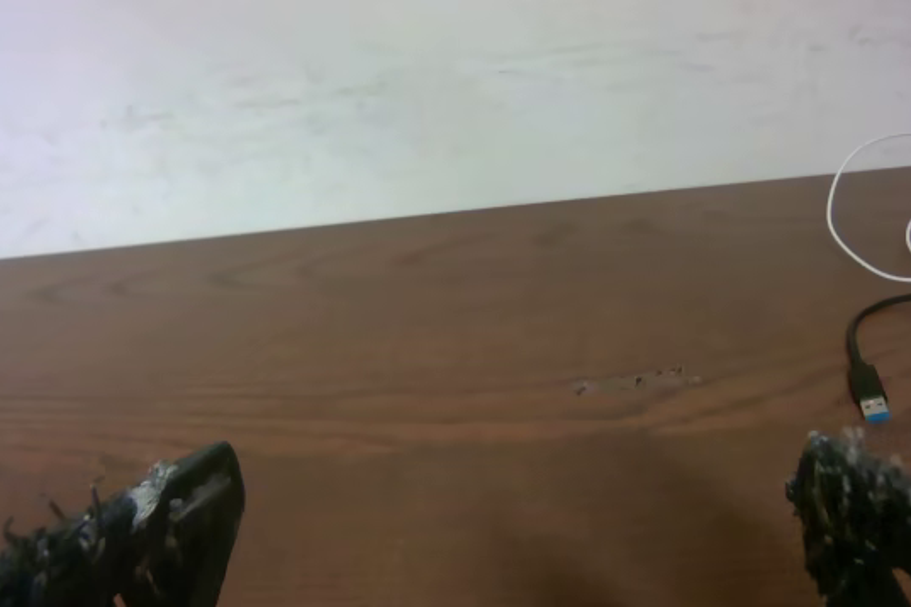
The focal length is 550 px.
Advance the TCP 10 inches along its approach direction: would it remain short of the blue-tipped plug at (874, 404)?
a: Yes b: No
b
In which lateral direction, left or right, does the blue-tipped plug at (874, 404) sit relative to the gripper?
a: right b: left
a
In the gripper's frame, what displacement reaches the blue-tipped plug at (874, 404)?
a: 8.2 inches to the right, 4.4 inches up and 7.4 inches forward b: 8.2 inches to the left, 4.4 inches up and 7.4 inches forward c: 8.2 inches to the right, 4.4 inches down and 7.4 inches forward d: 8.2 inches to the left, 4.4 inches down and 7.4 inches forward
c
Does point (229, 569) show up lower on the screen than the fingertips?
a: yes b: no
a
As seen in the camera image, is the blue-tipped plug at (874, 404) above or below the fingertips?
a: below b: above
b
